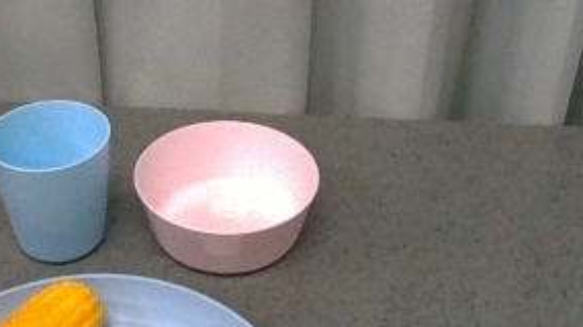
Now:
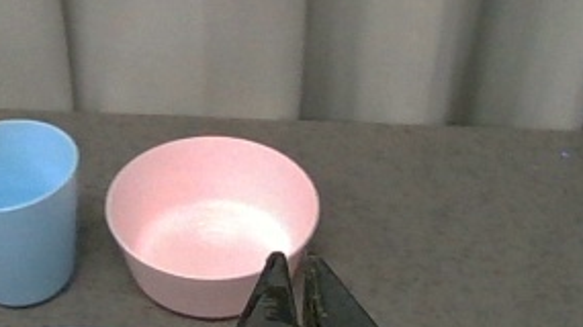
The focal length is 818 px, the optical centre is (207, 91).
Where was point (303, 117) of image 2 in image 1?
[309, 111]
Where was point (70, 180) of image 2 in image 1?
[104, 149]
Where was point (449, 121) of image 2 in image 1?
[440, 116]
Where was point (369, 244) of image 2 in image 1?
[365, 216]
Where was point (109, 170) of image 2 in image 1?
[135, 152]
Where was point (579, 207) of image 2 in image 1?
[555, 189]
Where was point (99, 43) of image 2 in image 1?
[126, 43]
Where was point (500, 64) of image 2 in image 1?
[487, 65]
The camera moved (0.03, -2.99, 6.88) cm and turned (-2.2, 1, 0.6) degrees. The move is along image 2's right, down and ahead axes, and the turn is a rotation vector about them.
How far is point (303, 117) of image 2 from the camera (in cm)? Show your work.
In image 1: (309, 111)
Lens distortion: small
Corrected for the turn = (309, 111) rotated by (2.2, -1, -0.6) degrees = (295, 79)
Parallax in y = 79 - 117 = -38 px
Pixels from centre = 79 - 91 = -12 px
Depth = (focal length * move down - pixels from centre * move ahead) / parallax = (818 * (-2.99) - (-12) * 6.88) / (-38) = (-2445.82 - (-82.56)) / (-38) = -2363.26 / (-38) = 62.2 cm
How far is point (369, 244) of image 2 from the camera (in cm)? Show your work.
In image 1: (365, 216)
Lens distortion: small
Corrected for the turn = (365, 216) rotated by (2.2, -1, -0.6) degrees = (351, 182)
Parallax in y = 182 - 244 = -62 px
Pixels from centre = 182 - 91 = 91 px
Depth = (focal length * move down - pixels from centre * move ahead) / parallax = (818 * (-2.99) - 91 * 6.88) / (-62) = (-2445.82 - 626.08) / (-62) = -3071.9 / (-62) = 49.5 cm
